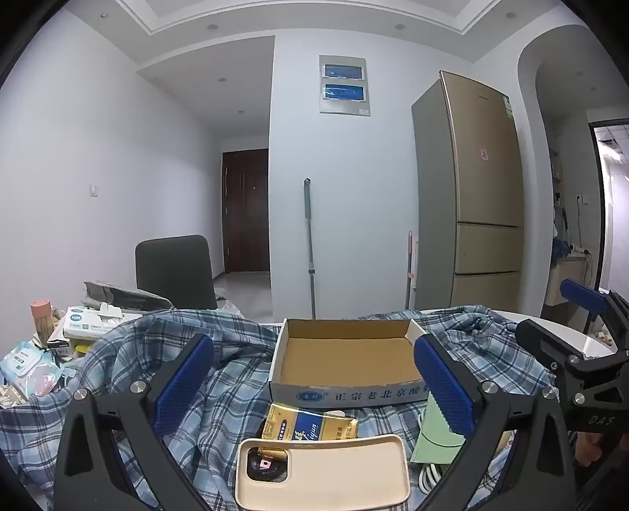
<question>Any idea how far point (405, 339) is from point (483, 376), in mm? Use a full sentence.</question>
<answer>The segment joining point (405, 339) and point (483, 376) has a length of 174 mm.</answer>
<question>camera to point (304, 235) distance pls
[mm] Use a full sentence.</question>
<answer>The z-distance from the camera to point (304, 235) is 1463 mm.</answer>
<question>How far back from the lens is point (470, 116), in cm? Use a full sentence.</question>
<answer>Point (470, 116) has a depth from the camera of 86.4 cm.</answer>
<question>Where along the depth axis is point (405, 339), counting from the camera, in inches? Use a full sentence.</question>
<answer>The camera is separated from point (405, 339) by 16.8 in.</answer>
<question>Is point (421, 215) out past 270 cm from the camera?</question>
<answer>no</answer>
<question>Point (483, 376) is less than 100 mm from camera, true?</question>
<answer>no</answer>
